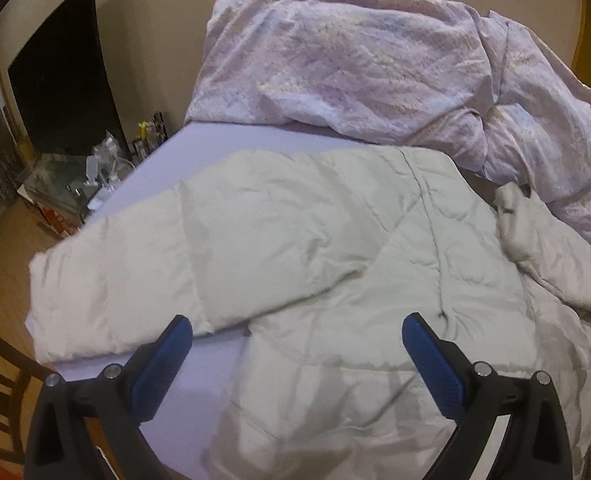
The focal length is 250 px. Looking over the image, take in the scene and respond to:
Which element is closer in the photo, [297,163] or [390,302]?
[390,302]

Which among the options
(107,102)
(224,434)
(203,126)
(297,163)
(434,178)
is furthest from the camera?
(107,102)

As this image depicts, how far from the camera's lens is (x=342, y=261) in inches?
7.86

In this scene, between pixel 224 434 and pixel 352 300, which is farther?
pixel 352 300

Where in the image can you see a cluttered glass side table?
[64, 180]

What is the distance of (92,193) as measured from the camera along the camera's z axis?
644 millimetres

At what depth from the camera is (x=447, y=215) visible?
0.262m

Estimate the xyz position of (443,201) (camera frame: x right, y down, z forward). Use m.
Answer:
(0.183, -0.048, 0.274)

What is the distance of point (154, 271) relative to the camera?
8.04 inches

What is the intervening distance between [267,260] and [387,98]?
0.331 metres

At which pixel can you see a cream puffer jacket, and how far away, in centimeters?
(341, 274), 19.4 centimeters

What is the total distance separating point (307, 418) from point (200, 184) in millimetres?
240

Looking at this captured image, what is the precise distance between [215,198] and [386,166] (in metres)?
0.212

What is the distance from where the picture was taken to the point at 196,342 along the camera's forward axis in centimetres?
19.1

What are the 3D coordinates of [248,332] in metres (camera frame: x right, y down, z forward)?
(-0.039, 0.078, 0.200)

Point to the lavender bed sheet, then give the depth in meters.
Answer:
(201,151), 0.361 meters

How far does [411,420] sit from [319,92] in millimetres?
445

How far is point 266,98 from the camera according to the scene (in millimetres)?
380

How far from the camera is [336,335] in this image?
0.545 ft

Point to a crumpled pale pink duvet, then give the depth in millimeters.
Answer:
[382, 68], 322 millimeters

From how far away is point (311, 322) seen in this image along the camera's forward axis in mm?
175
